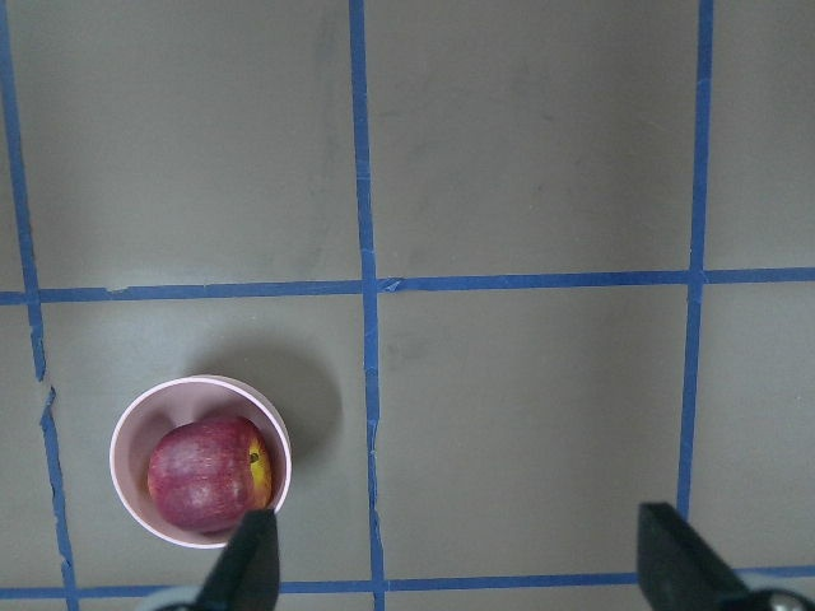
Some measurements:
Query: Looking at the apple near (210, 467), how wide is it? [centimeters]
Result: Maybe 7.6cm.
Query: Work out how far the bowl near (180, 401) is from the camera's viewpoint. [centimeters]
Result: Looks like 42.6cm.
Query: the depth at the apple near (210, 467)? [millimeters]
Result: I'd estimate 371mm.
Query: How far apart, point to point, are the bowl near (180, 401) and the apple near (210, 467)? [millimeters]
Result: Best guess: 76mm.
